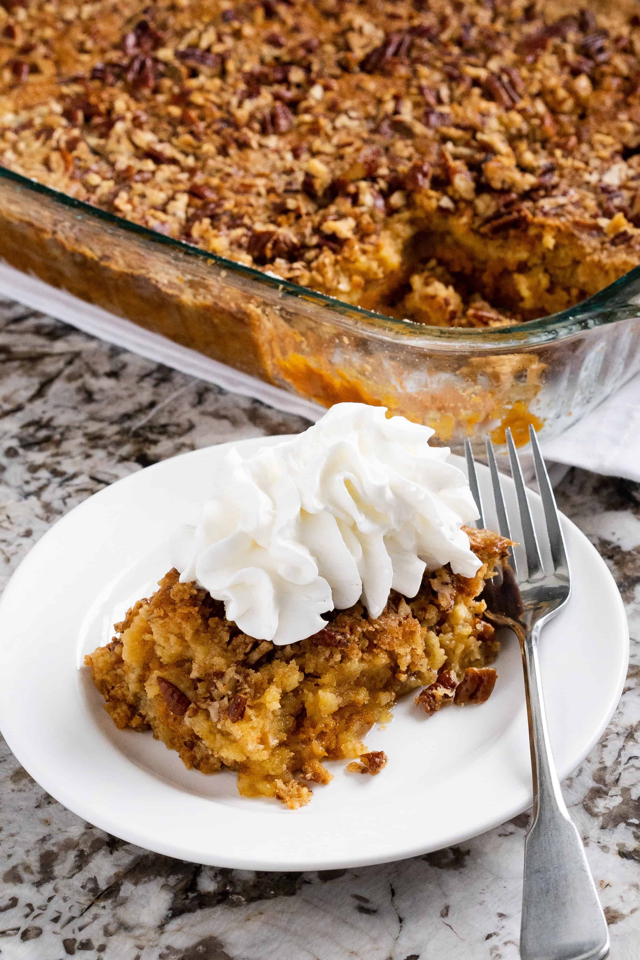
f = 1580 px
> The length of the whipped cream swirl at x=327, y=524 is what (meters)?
around 0.077 metres
